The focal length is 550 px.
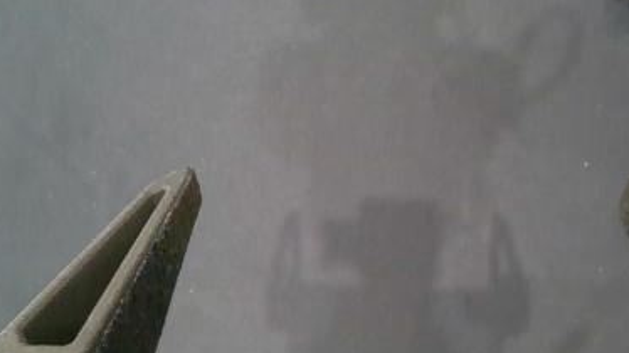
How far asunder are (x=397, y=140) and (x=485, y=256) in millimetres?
74

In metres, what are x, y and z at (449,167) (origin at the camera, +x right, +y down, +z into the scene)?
(0.070, -0.005, 0.274)

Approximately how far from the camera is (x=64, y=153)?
11.85 inches

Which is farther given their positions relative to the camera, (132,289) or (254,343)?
(254,343)

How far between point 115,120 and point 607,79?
25.4 cm

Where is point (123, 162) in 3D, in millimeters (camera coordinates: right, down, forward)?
(-99, -7, 297)

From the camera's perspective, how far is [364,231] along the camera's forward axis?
0.280 metres

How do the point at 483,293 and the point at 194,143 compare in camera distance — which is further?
the point at 194,143

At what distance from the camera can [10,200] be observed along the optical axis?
30.5 centimetres

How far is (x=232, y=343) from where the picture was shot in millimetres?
289

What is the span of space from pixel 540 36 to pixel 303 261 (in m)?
0.167

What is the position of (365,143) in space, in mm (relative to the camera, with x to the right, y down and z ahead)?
(27, -17, 281)

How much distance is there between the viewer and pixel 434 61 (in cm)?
27.6

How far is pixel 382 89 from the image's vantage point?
0.918ft

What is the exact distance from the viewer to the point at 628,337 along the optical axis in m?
0.261

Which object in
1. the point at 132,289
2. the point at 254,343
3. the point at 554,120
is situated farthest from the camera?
the point at 254,343

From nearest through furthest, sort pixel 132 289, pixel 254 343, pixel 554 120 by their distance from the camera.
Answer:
1. pixel 132 289
2. pixel 554 120
3. pixel 254 343

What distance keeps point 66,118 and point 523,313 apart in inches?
10.22

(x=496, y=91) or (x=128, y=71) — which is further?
(x=128, y=71)

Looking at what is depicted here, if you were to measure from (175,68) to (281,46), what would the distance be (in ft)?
0.185

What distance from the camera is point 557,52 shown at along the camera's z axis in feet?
0.877

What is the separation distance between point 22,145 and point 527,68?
0.873ft

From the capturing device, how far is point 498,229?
271 millimetres
